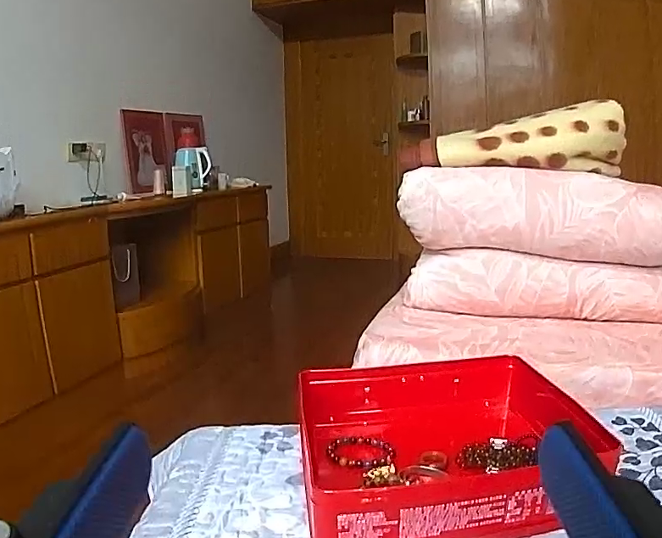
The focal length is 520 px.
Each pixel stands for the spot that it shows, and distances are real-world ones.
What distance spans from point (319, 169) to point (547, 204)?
341.8cm

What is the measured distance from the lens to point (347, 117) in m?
4.13

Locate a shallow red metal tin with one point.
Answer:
(446, 454)

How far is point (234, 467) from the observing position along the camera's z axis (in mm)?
468

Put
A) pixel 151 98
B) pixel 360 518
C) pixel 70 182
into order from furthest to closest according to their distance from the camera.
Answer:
pixel 151 98 > pixel 70 182 > pixel 360 518

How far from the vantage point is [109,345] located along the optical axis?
72.29 inches

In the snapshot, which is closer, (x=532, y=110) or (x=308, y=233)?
(x=532, y=110)

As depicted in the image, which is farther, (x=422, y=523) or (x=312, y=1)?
(x=312, y=1)

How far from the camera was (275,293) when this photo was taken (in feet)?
10.33

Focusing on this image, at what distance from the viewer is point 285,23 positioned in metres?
4.10

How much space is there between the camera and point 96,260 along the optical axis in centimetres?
176.7

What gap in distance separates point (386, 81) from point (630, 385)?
3.60 metres

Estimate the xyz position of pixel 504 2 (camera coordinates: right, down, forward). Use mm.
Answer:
(1170, -1838, 3101)

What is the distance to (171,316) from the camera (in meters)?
2.13

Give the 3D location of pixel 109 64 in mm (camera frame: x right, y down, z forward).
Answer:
(-1124, -1044, 2339)

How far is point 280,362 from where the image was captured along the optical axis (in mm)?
2047

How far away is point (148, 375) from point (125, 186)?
1.13 metres

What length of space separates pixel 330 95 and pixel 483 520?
414.8 centimetres
